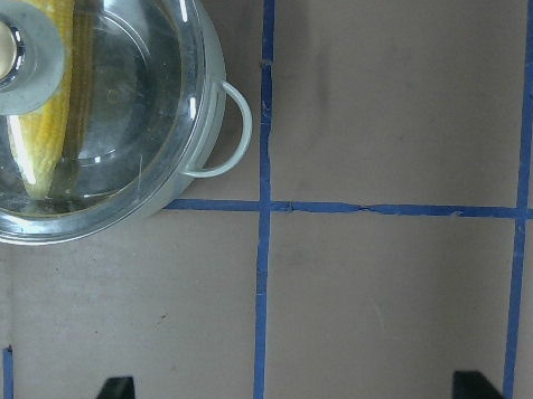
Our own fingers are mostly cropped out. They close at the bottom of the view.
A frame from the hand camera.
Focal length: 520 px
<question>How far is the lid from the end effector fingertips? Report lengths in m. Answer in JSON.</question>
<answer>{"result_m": 0.244}</answer>
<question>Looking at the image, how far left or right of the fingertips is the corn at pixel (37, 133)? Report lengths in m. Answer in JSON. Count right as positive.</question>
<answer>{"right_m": -0.179}</answer>
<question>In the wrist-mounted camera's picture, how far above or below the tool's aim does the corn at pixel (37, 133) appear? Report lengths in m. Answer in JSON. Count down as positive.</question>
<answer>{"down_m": -0.080}</answer>
